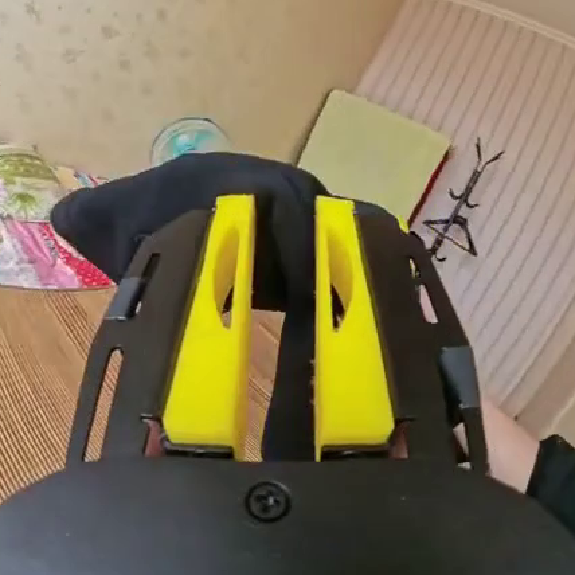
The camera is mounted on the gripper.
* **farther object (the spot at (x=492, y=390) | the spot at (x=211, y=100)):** spot at (x=492, y=390)
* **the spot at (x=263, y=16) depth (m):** 1.86
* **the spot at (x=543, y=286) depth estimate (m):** 2.66
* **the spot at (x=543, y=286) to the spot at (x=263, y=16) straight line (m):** 2.86
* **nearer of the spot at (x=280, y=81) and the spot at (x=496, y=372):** spot at (x=280, y=81)
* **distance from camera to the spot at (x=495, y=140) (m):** 2.64
